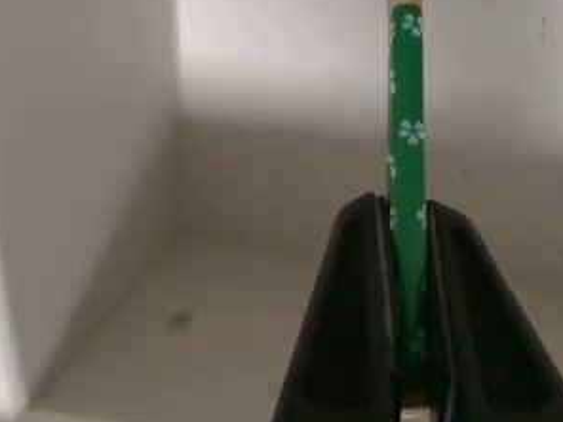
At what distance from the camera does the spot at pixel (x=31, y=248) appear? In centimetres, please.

18.4 centimetres

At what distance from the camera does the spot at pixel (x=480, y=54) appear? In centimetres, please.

24.7 centimetres

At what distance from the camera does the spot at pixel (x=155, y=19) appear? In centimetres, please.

24.7 centimetres

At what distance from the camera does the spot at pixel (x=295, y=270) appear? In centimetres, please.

28.3 centimetres

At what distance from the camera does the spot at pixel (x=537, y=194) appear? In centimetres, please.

26.9 centimetres

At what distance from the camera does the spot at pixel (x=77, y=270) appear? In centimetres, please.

21.3 centimetres

